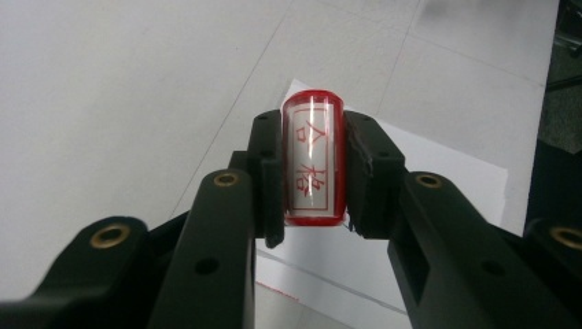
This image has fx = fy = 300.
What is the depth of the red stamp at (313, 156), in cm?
10.4
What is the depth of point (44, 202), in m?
0.176
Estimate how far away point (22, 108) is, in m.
0.195
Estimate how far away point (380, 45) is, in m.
0.223
